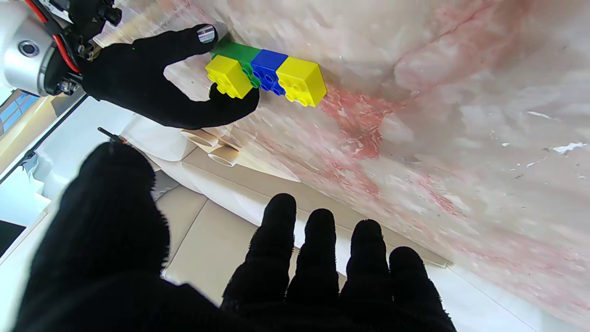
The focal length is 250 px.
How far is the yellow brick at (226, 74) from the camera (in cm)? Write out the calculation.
Physical span ~ 4.6 cm
Endpoints: (214, 58), (244, 96)
Span in pixels = sqrt((244 - 214)**2 + (96 - 58)**2) = 48 px
Distance = focal length * physical span / span in pixels = 250 * 4.6 / 48 = 24.0 cm
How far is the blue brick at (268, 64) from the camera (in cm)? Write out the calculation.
Physical span ~ 3.4 cm
Endpoints: (267, 90), (270, 51)
Span in pixels = sqrt((270 - 267)**2 + (90 - 51)**2) = 39 px
Distance = focal length * physical span / span in pixels = 250 * 3.4 / 39 = 21.8 cm
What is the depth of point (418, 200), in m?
0.307
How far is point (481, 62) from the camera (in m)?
0.125
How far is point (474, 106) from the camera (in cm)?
14.9
